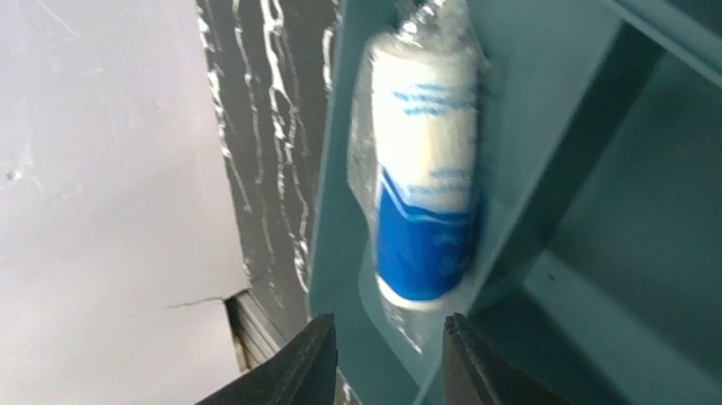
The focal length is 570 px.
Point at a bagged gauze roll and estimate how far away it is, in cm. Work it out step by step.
Position in the image: (411, 174)
Edges: (409, 309), (417, 9)
Apparent span = √((417 − 409)² + (309 − 9)²) = 300 px
True span ≈ 9.1 cm
Distance = focal length × true span ÷ apparent span = 570 × 9.1 ÷ 300 = 17.3 cm
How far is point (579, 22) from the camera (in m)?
0.130
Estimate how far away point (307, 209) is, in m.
0.307
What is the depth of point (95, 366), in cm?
46.2
